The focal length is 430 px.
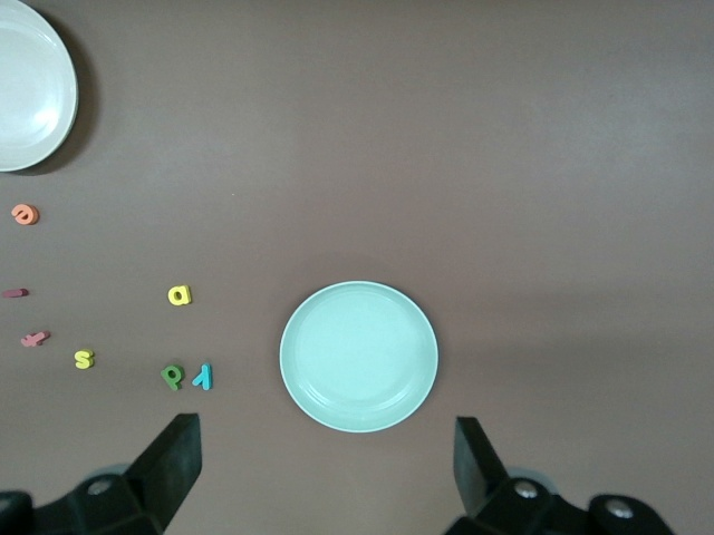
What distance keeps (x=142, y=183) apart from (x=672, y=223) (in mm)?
663

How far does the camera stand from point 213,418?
0.585m

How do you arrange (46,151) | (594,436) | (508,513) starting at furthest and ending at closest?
(594,436) → (46,151) → (508,513)

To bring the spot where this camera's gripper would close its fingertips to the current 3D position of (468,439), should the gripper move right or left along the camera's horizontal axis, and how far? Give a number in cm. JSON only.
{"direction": "right", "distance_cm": 4.3}

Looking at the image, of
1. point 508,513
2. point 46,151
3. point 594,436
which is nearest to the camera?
point 508,513

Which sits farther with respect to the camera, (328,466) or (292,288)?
(328,466)

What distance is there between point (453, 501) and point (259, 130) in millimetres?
555

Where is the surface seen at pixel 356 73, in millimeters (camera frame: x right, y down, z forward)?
(-4, -235, 514)

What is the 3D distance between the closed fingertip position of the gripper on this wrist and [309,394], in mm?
417

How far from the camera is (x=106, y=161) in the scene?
537mm

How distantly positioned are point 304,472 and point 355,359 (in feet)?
0.592

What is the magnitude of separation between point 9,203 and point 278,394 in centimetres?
42.4

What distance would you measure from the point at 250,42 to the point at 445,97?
24.2cm

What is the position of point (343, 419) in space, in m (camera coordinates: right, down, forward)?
(-0.022, 0.197, 0.565)

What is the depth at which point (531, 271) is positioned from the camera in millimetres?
544

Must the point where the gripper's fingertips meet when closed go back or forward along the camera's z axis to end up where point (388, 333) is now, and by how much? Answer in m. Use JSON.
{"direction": "forward", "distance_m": 0.390}

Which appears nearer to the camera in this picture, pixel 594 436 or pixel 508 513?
pixel 508 513

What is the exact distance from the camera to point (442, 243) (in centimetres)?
54.1

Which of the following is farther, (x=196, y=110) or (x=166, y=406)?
(x=166, y=406)

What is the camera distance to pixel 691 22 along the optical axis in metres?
0.497

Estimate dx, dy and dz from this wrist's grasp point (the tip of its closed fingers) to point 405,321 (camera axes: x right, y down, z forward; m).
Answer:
(0.069, 0.007, 0.384)

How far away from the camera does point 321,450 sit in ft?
1.926

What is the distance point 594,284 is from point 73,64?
0.701 metres

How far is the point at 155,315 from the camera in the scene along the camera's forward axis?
56.5 cm

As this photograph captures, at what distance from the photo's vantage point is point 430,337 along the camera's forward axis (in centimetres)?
53.8

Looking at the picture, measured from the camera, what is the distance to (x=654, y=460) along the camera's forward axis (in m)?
0.576

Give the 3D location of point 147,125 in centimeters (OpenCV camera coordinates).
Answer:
(-26.1, -17.8, 52.9)
